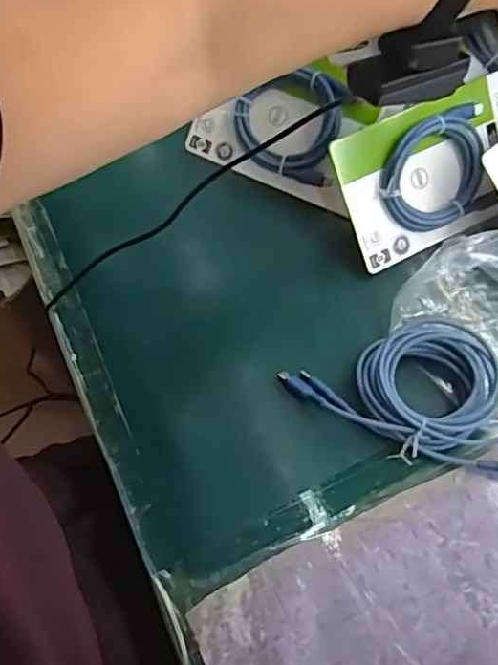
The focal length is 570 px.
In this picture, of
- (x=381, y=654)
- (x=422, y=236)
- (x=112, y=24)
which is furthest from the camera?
(x=422, y=236)

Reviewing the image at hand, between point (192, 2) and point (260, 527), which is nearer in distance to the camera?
point (192, 2)

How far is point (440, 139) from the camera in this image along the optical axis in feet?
1.405

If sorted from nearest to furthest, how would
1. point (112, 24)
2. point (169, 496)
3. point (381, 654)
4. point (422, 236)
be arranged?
point (112, 24)
point (381, 654)
point (169, 496)
point (422, 236)

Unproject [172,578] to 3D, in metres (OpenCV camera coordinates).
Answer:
(-0.048, 0.158, 0.360)

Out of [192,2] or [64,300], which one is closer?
[192,2]

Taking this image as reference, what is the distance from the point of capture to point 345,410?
15.24 inches

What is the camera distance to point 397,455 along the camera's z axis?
0.379 m

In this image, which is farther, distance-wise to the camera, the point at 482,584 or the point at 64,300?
the point at 64,300

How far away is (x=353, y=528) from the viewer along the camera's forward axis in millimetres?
367

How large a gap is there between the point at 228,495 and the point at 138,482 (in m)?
0.063

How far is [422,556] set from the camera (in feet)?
1.171

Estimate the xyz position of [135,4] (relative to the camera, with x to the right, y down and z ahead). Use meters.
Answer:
(-0.044, -0.128, 0.234)

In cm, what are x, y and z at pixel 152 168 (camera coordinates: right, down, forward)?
(-7.9, -13.4, 48.6)

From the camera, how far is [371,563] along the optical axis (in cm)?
35.7

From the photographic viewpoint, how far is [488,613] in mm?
343

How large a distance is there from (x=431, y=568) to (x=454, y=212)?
10.19 inches

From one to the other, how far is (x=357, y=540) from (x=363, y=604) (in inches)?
1.52

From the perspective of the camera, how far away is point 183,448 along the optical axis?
40.0cm

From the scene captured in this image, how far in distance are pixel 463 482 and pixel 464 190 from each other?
219 mm

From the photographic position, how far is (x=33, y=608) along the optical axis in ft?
0.747

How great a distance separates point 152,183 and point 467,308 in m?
0.273

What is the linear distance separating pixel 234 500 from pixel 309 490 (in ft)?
0.166
